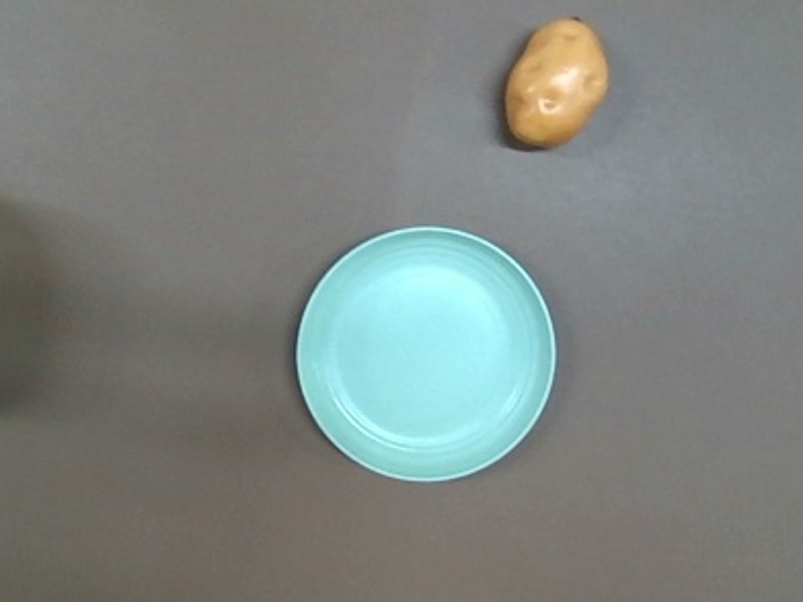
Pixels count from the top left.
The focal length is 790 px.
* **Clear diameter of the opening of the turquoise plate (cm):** 18.4 cm
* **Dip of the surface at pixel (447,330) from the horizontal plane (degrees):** 0°
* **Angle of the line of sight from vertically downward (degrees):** 6°
